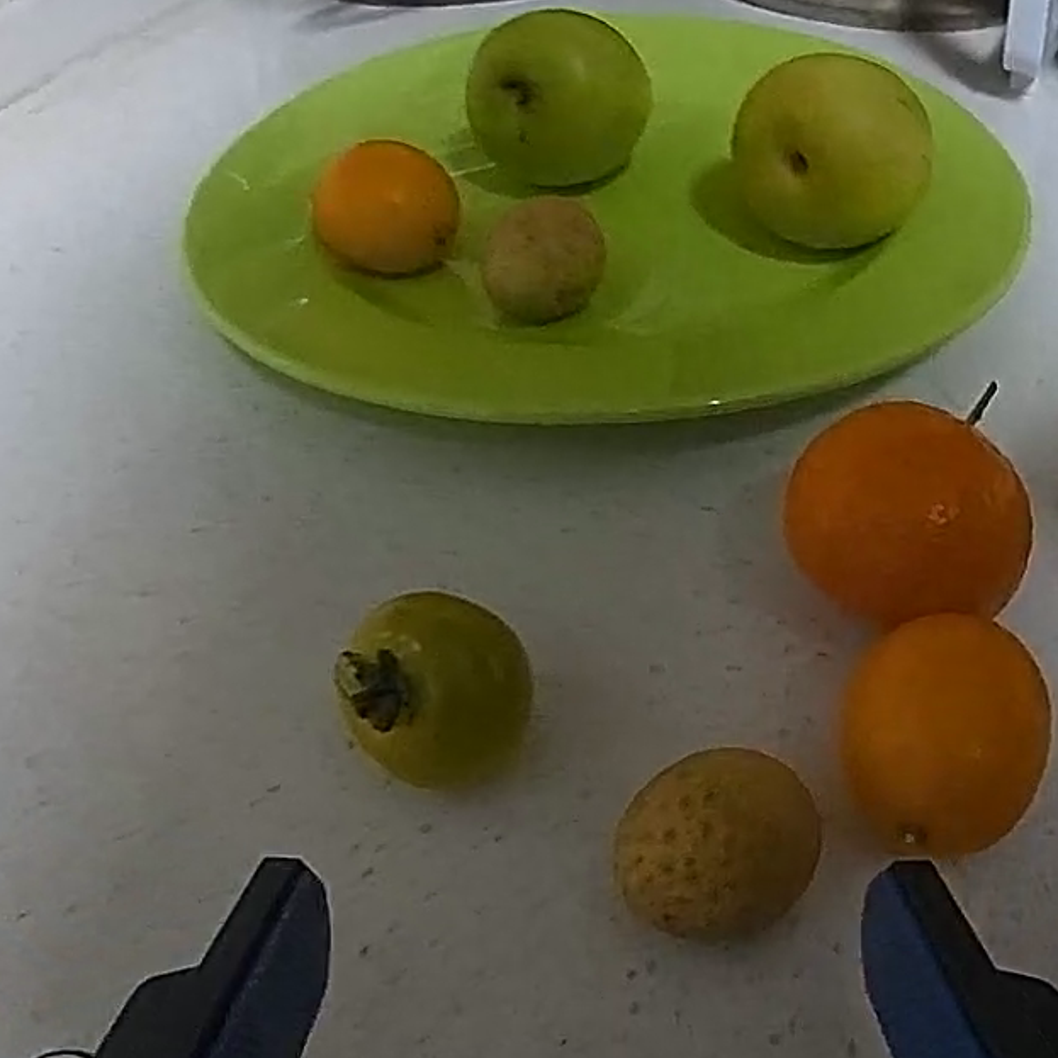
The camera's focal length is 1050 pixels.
I need the green apple at <554, 89> at the yellow fruit at <724, 832>. Do I move it left or right in the picture? Answer: right
Hey, can you tell me if the yellow fruit at <724, 832> is narrower than 1 centimeter? Write 1 for yes and 0 for no. Answer: 0
To drag the green plate at <705, 318> across to the yellow fruit at <724, 832>, does it go up or down in the image? Answer: down
The direction from the green apple at <554, 89> to the green plate at <705, 318> in the image: down or up? Answer: down
